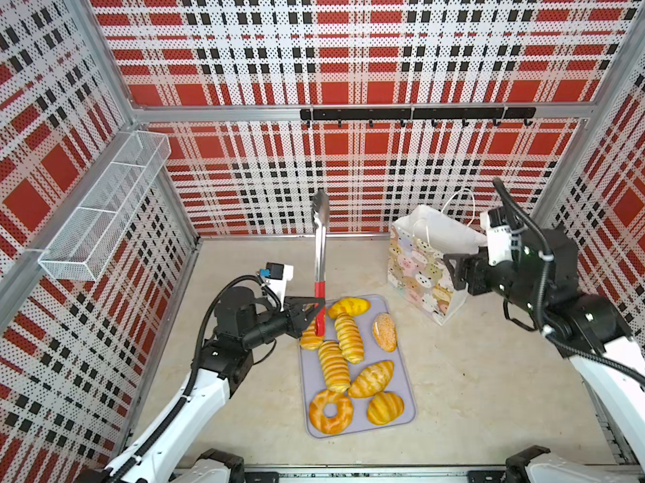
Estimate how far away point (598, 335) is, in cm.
43.3
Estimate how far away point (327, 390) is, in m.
0.86
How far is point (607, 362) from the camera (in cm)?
41.8
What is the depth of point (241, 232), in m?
1.27
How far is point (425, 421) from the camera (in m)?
0.85
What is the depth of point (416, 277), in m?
0.96
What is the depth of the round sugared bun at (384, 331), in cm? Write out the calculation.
Real span ~ 10.3 cm
Endpoints: (384, 312), (384, 350)
Span in pixels = 350 - 312 = 38 px
Focal length ~ 350 px
Distance from the camera = focal length * real span / span in pixels = 350 * 10.3 / 38 = 94.9 cm
